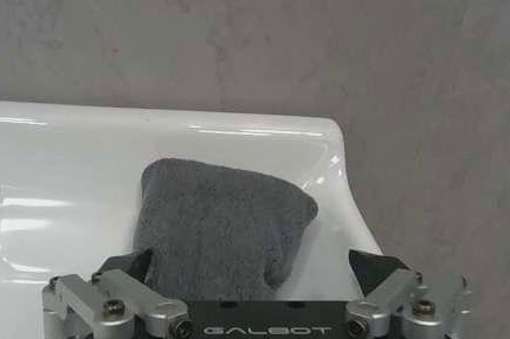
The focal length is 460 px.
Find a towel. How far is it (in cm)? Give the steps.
Pixel: (220, 226)
Endpoints: (138, 221), (298, 251)
Size in the image = sqrt((298 - 138)^2 + (251 - 221)^2) = 163 px
Real size ≈ 8.4 cm
Distance = focal length * real size / size in the image = 460 * 8.4 / 163 = 23.7 cm
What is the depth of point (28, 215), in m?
0.282
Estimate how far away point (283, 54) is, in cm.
30.2
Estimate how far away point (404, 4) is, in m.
0.293
